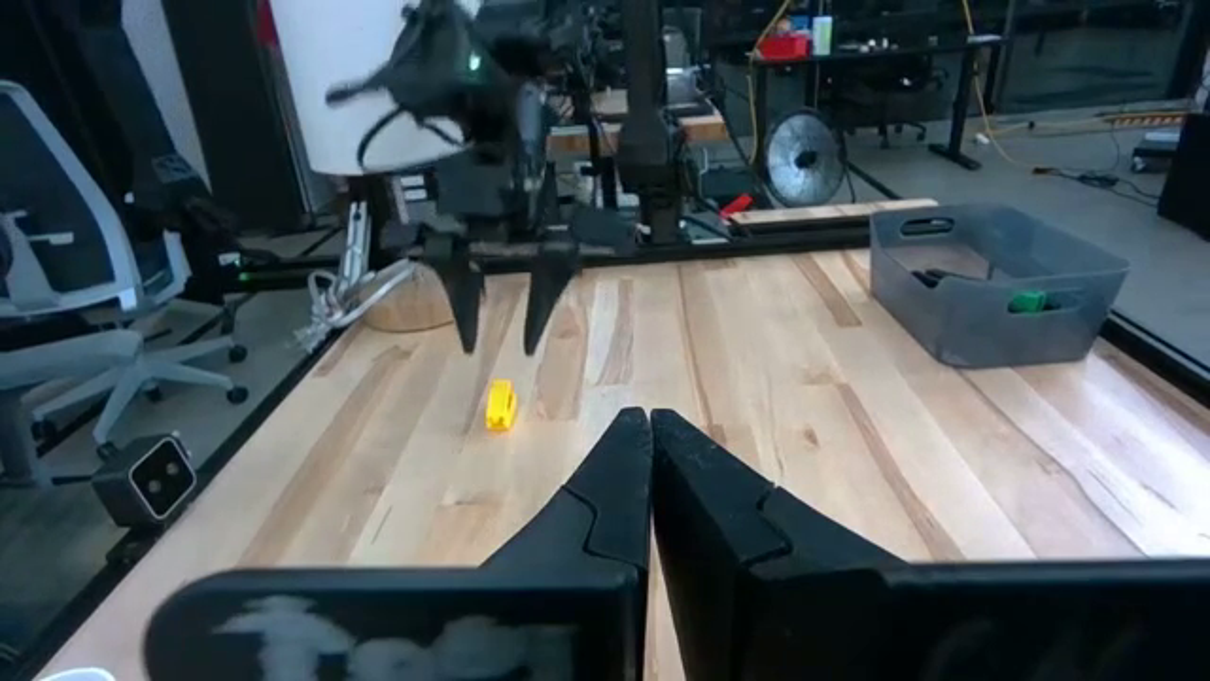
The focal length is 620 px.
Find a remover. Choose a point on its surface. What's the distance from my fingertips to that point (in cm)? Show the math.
Where the fingertips would meet: pixel (660, 445), depth ≈ 10.9 cm
Remover: pixel (496, 401), depth ≈ 48.6 cm
Ahead = object depth - fingertip depth = 48.6 - 10.9 = 37.7 cm
Right of the fingertips ≈ -9.3 cm
Down from the fingertips ≈ 3.0 cm
Distance = sqrt(ahead^2 + right^2 + down^2) = sqrt(37.7^2 + (-9.3)^2 + 3.0^2) = 38.9 cm
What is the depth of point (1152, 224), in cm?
267.5
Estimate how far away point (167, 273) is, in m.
2.015
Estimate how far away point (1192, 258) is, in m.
2.360
